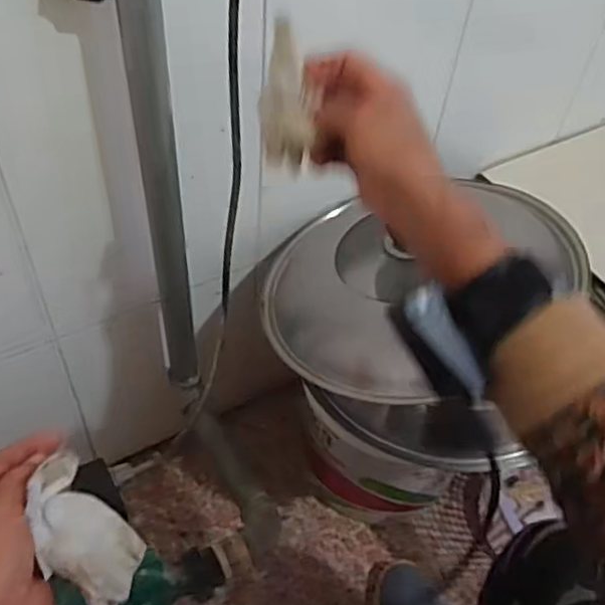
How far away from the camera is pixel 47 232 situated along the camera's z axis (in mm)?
614

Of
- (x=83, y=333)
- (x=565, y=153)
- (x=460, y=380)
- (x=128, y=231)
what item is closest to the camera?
(x=460, y=380)

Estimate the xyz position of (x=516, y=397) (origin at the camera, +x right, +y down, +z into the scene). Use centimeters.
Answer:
(12.0, 5.3, 38.7)

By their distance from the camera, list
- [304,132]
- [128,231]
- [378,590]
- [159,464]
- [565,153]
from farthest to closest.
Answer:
[565,153] → [159,464] → [378,590] → [128,231] → [304,132]

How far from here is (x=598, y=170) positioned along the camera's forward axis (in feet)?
3.808

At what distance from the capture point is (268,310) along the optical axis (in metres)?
0.715

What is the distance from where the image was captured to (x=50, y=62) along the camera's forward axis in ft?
1.655

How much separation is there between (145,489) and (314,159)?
66.3 cm

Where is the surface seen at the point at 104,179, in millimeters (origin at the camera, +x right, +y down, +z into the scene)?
(-184, -115, 612)

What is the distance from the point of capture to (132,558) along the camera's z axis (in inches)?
16.83

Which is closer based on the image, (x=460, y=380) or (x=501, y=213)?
(x=460, y=380)

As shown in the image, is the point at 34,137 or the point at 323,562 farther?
the point at 323,562

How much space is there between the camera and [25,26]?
0.477 meters

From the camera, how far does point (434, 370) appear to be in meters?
0.390

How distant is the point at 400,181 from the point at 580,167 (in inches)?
35.71

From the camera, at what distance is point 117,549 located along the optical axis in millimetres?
424

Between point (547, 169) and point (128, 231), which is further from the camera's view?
point (547, 169)

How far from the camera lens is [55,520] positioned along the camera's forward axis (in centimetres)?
41.7

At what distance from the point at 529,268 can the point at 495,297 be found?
0.084 feet

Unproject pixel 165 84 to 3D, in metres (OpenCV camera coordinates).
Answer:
(-0.108, -0.171, 0.517)

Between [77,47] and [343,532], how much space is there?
0.720 meters

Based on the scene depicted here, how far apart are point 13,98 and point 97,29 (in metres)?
0.085

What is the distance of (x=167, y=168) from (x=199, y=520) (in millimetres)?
561
